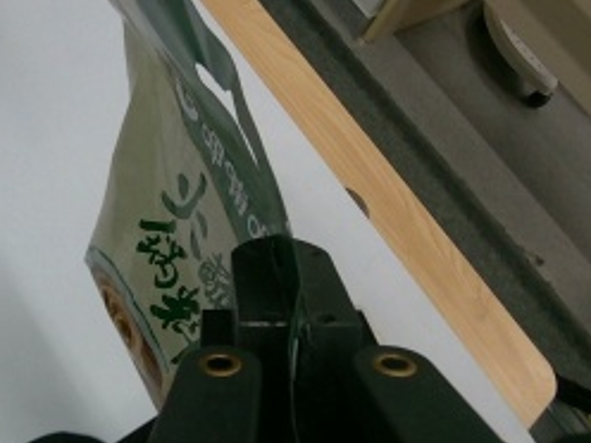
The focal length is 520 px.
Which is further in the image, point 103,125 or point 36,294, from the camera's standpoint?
point 103,125

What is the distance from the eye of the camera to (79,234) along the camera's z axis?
35.1cm

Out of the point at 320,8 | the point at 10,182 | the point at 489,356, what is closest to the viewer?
the point at 10,182

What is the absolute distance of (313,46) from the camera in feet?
5.065

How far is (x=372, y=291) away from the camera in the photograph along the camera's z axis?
43.9 cm

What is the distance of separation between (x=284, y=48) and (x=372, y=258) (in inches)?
9.99

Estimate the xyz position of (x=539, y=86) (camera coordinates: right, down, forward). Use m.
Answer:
(0.776, -0.431, 1.796)

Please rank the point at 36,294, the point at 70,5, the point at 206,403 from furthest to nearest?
the point at 70,5 > the point at 36,294 > the point at 206,403

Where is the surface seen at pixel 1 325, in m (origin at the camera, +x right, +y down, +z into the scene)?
(-0.185, 0.065, 0.302)

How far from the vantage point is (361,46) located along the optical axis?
5.328ft

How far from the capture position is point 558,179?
1709 mm

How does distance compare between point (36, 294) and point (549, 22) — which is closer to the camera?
point (36, 294)

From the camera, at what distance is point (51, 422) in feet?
0.951

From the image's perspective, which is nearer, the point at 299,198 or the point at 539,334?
the point at 299,198

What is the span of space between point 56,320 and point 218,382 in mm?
295

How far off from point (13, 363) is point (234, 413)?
29.5 centimetres

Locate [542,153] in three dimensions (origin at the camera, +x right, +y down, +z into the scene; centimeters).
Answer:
(76.1, -20.9, 173.5)

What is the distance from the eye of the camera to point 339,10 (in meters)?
1.629

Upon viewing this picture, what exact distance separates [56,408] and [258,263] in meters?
0.263

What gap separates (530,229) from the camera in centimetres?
154.6

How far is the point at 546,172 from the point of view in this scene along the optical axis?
1700 millimetres

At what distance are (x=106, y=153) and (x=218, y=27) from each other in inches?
7.70

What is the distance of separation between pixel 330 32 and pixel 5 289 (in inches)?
57.17
